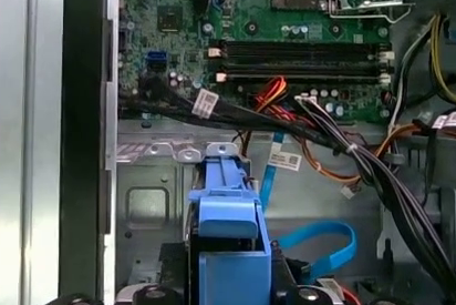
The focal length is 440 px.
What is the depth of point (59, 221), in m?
0.213
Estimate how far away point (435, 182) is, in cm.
32.1
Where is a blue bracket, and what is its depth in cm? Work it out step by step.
Position in the image: (234, 278)
Edge pixels: (199, 254), (270, 249)
Size in the image = sqrt((270 - 199)^2 + (254 - 249)^2) = 71 px
Actual size ≈ 2.0 cm
Distance from the camera = focal length * actual size / size in the image = 440 * 2.0 / 71 = 12.4 cm
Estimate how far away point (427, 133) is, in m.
0.334
